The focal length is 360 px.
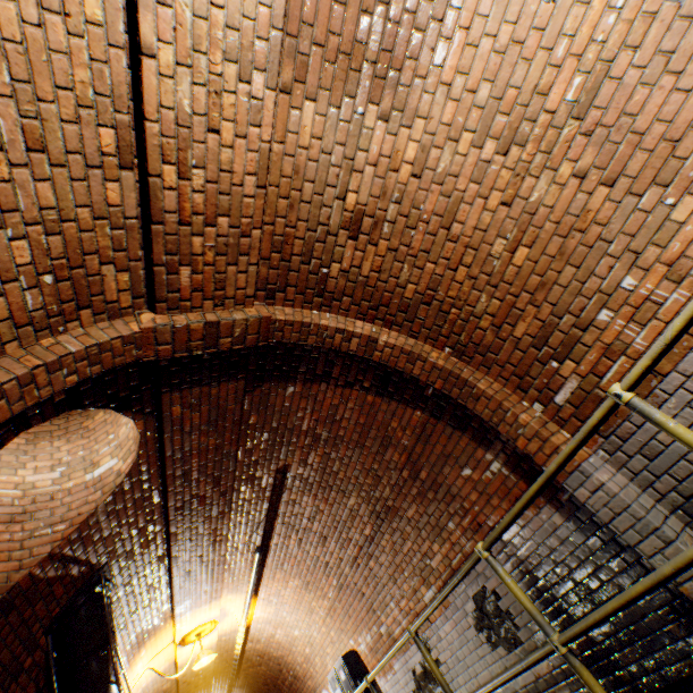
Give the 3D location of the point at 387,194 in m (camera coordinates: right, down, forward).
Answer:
(0.34, -1.27, 3.05)

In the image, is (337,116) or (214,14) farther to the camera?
(337,116)

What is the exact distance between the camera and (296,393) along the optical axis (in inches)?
168

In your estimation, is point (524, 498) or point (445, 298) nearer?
point (524, 498)

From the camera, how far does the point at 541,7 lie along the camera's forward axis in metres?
2.32

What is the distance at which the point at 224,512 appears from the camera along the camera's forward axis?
16.7 feet

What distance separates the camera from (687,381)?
7.70 ft

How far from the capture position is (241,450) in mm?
4650

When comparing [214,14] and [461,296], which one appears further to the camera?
[461,296]

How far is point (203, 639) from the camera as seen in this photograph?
7.49 metres

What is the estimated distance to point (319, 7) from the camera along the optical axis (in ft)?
7.73

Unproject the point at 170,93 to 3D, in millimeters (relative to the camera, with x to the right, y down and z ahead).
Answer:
(-1047, -1504, 2164)

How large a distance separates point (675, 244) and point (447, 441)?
2535mm

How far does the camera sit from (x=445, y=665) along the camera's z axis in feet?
15.2

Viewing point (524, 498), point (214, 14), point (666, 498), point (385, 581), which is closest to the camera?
point (524, 498)

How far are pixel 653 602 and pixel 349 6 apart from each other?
15.4 feet

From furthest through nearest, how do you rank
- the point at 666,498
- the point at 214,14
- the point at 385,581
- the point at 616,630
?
1. the point at 385,581
2. the point at 616,630
3. the point at 666,498
4. the point at 214,14

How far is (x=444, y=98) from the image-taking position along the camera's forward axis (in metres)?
2.66

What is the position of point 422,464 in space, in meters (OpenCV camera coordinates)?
(0.89, 1.39, 4.25)

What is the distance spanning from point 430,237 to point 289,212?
1.23 meters

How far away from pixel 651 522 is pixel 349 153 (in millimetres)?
3394

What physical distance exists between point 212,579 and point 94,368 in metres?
5.17

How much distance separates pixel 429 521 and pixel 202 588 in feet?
14.2
